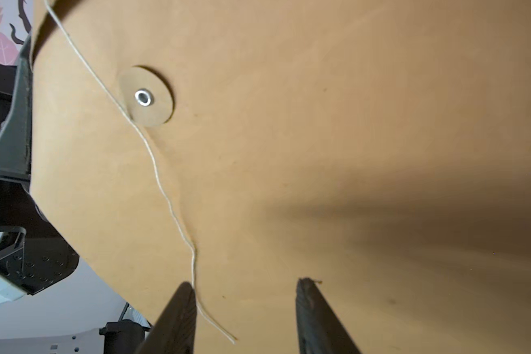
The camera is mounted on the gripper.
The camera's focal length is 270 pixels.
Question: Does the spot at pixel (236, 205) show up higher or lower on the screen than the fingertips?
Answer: higher

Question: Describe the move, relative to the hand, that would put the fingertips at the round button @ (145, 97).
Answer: 4.0 centimeters left / 5.4 centimeters up / 4.1 centimeters forward

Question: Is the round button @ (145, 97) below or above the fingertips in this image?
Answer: above

